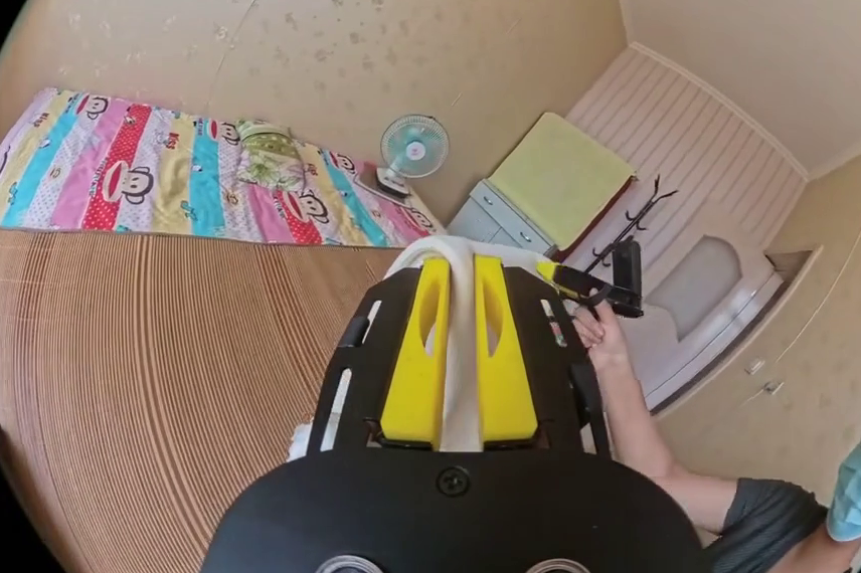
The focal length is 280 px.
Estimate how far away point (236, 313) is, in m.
0.461
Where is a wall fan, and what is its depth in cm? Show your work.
Location: (413, 146)
Edge pixels: (380, 142), (433, 172)
Size in the image = √((433 − 380)² + (172 − 142)²) = 61 px
True size ≈ 31.5 cm
Depth = focal length × true size ÷ size in the image = 280 × 31.5 ÷ 61 = 144.6 cm
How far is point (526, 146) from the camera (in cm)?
226.0
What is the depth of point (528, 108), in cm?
206.6
